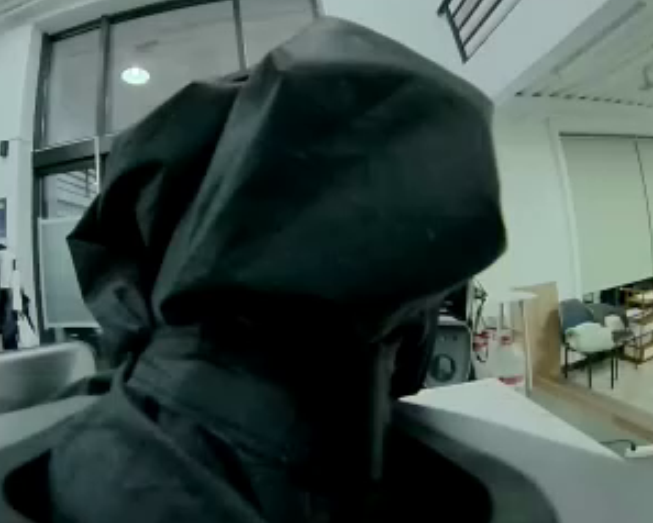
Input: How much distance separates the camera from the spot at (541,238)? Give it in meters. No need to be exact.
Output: The camera is 3.22 m from the spot at (541,238).
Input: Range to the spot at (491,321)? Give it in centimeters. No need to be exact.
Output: That's 281 cm.
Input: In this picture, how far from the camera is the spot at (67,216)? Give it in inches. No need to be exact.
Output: 118 in or so.
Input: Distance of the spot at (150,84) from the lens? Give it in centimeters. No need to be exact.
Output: Close to 309 cm.
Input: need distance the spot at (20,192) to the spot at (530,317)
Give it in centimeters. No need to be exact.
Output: Best guess: 550 cm.
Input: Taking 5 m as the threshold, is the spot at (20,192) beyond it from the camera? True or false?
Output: False
